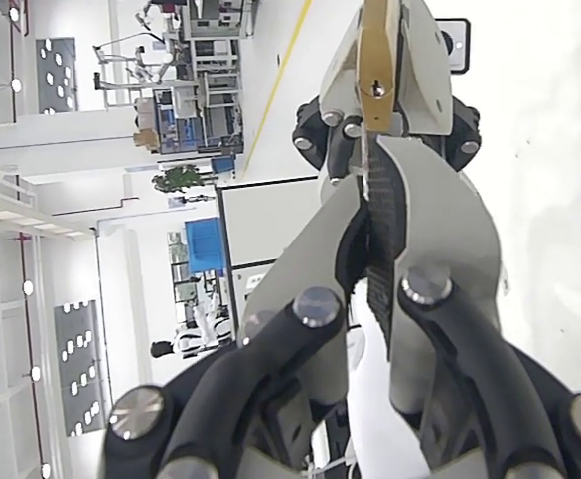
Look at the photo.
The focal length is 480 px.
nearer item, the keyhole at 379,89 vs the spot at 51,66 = the keyhole at 379,89
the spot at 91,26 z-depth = 6.23 m
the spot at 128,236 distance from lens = 6.51 m
